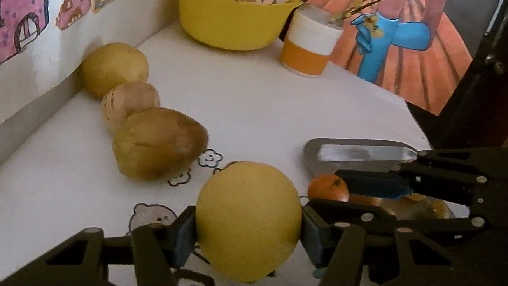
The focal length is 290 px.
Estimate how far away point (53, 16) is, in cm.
15.9
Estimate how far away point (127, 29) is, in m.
0.318
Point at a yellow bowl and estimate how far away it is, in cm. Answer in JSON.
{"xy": [216, 21], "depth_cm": 37.4}
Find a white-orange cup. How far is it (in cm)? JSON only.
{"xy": [311, 38], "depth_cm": 41.1}
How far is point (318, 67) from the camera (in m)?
0.444
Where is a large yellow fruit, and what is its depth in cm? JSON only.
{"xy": [249, 209], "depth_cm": 12.6}
